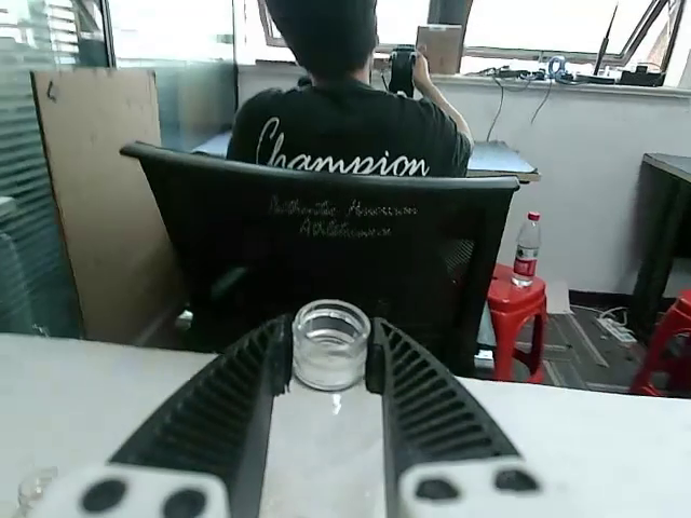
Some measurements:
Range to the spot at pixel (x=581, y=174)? 2.16 m.
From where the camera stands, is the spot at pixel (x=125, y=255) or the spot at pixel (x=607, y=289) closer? The spot at pixel (x=125, y=255).
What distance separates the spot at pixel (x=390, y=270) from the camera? 0.69 m.
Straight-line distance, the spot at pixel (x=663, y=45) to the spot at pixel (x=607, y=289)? 1.09 m.
